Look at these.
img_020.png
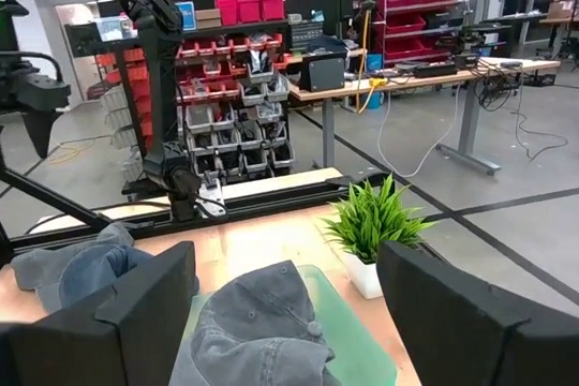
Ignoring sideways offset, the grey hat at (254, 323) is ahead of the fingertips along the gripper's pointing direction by 0.206 metres.
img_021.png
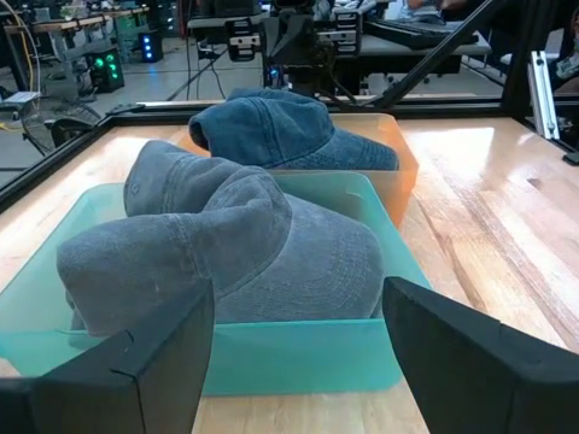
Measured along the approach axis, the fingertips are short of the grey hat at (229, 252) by 0.093 metres.
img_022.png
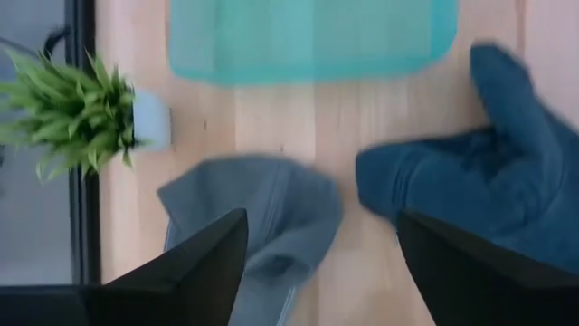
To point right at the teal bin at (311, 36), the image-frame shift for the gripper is up.
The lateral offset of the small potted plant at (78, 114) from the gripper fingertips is 0.190 metres left.
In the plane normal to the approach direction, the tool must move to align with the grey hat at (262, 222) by 0.042 metres left and 0.110 metres down.
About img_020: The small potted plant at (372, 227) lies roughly 0.353 metres from the fingertips.
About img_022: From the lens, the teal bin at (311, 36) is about 0.317 metres away.
